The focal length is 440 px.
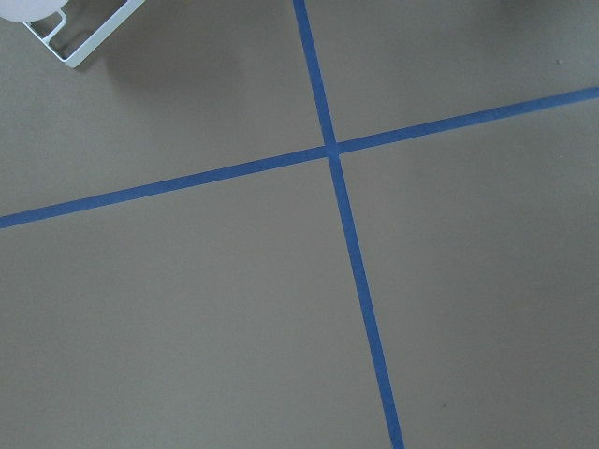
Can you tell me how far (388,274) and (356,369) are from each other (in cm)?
8.3

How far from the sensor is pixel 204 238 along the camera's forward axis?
0.369m

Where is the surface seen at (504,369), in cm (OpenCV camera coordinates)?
(16.8, 11.7, 35.8)

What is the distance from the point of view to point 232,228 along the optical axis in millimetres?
369

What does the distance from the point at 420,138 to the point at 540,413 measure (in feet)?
0.812

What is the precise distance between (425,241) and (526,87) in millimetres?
157

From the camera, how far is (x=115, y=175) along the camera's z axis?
373 millimetres

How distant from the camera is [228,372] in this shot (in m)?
0.364

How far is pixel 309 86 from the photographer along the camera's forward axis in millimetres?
372

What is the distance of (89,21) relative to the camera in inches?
14.77

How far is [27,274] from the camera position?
0.372 m

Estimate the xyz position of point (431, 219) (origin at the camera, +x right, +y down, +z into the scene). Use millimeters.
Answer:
(111, -6, 365)

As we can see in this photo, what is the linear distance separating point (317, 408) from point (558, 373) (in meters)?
0.200

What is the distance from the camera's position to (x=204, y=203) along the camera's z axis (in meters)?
0.370

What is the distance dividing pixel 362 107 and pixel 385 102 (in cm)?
1.9

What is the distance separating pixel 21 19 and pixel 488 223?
0.378 m

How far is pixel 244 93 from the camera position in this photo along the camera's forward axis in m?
0.373

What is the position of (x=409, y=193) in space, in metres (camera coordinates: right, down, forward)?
(0.092, -0.029, 0.366)
